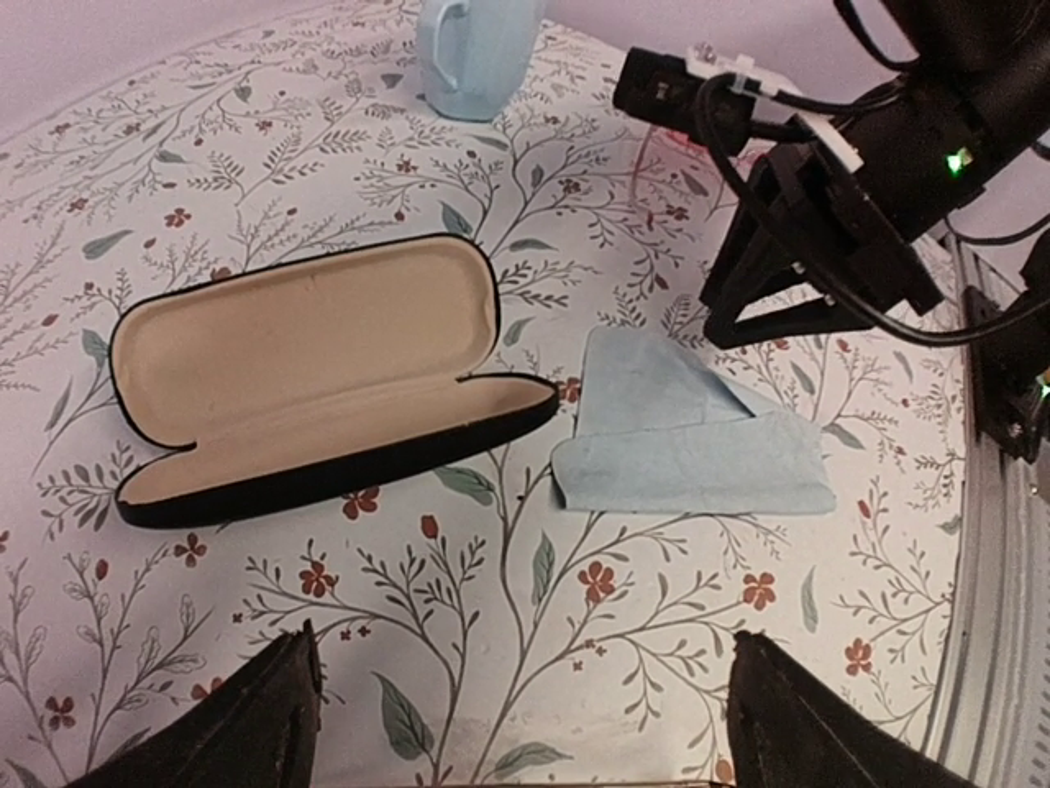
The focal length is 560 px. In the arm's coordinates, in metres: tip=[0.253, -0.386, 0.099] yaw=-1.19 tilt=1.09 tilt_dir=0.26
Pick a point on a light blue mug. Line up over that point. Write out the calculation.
Light blue mug: at (476, 45)
Going straight down, the gripper lands at: (461, 702)
Offset right in the image: about -0.023 m, ignoring height (the point only appears right of the landing spot because of the viewpoint)
Offset up in the image: about 0.342 m
Image right, in the arm's axes = (cos(yaw), sin(yaw)) = (cos(-1.19), sin(-1.19)) = (0.372, -0.928)
Image up, in the arm's axes = (-sin(yaw), cos(yaw)) = (0.928, 0.372)
Move = offset right * image right + offset up * image up = -0.023 * (0.372, -0.928) + 0.342 * (0.928, 0.372) = (0.309, 0.149) m
New position = tip + move = (0.253, -0.386) + (0.309, 0.149) = (0.562, -0.237) m
Distance to move = sqrt(0.309^2 + 0.149^2) = 0.343 m
Lined up already (within 0.02 m)? 0.343 >= 0.02, so no
